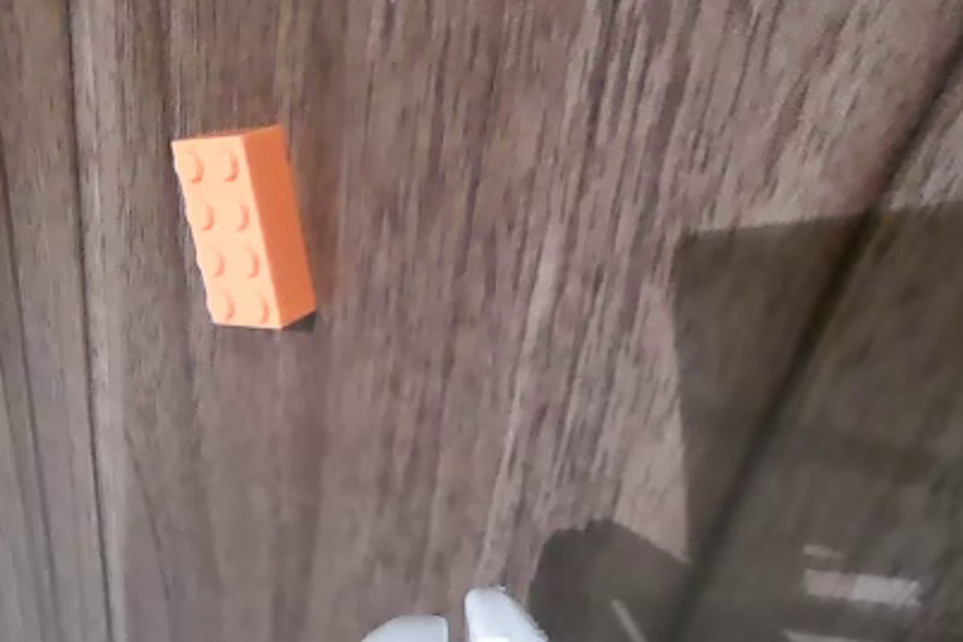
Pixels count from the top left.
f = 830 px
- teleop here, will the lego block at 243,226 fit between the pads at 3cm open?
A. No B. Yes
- B
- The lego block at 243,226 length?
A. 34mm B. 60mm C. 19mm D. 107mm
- A
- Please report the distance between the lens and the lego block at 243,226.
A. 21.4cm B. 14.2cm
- B
